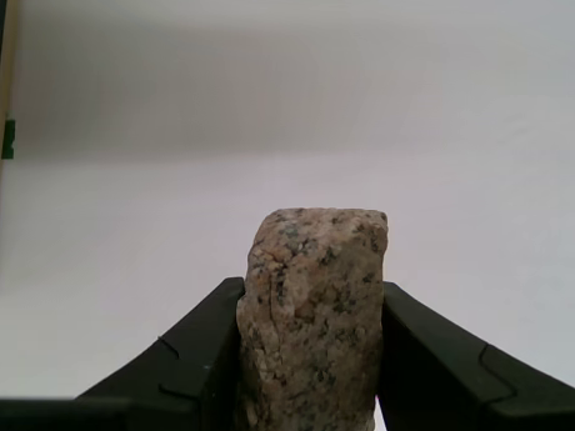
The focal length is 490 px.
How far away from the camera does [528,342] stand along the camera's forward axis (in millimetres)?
304

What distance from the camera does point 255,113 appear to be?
28.1 cm

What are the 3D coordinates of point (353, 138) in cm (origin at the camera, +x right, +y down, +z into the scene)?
(3.9, -4.6, 28.9)

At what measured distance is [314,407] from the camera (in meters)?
0.079

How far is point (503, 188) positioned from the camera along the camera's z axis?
31.1cm

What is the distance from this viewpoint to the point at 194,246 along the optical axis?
0.268 metres

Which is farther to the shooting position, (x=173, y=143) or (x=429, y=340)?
(x=173, y=143)

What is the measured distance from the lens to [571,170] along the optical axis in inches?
12.56

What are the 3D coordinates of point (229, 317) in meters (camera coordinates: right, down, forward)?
(-0.010, 0.018, 0.084)

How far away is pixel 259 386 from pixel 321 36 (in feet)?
0.857

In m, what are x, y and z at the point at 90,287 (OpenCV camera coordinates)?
(-0.106, 0.039, 0.258)

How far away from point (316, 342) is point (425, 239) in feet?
0.760

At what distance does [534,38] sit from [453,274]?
16.7 centimetres

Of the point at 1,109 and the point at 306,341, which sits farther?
the point at 1,109

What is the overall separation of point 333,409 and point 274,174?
20.2 centimetres

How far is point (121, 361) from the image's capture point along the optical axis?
260 mm

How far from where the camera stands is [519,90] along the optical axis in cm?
31.9

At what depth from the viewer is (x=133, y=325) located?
0.261m

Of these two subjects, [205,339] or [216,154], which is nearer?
[205,339]

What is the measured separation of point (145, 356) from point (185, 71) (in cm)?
23.9

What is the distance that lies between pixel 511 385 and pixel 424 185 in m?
0.244
